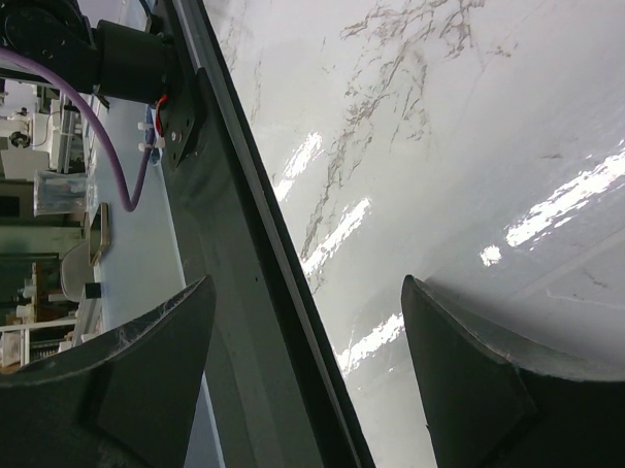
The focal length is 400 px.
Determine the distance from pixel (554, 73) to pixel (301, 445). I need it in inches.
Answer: Around 7.7 inches, point to point.
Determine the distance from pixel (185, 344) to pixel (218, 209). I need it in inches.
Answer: Around 7.5 inches, point to point.
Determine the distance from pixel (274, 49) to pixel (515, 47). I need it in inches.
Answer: Around 6.1 inches, point to point.
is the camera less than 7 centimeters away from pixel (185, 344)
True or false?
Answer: false
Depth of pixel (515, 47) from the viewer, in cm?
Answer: 12.2 centimeters, roughly.
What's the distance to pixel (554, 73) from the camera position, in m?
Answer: I'd estimate 0.112 meters.
